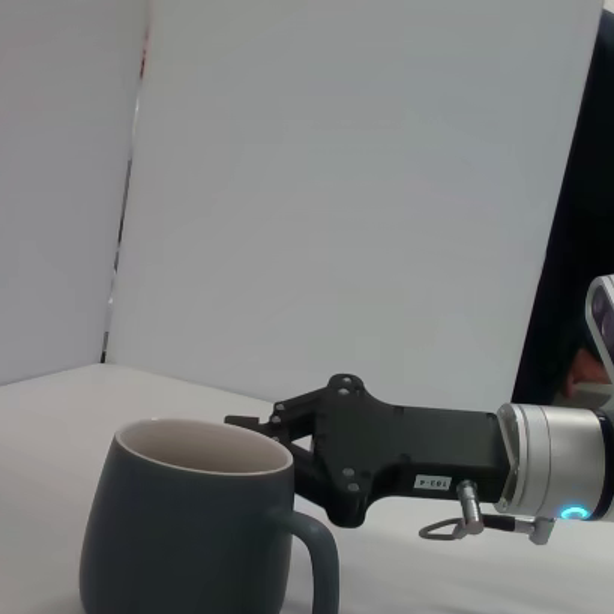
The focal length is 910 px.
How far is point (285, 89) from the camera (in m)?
0.856
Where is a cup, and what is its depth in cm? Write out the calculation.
Pixel: (192, 524)
Edge pixels: (84, 541), (334, 541)
Apparent span = 334 - 84 = 250 px
Real span ≈ 11.0 cm
Distance = focal length × real span / apparent span = 910 × 11.0 / 250 = 40.0 cm
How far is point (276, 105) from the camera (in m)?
0.860
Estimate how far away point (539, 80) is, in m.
0.790
